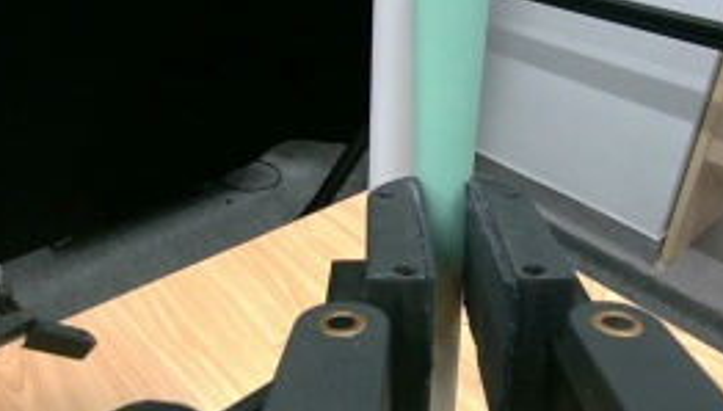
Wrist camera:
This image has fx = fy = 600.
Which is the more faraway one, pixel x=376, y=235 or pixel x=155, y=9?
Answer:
pixel x=155, y=9
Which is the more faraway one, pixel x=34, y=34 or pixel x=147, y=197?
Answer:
pixel x=147, y=197
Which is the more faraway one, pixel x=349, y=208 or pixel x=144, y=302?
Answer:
pixel x=349, y=208
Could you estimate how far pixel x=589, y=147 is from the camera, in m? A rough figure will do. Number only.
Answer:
1.6
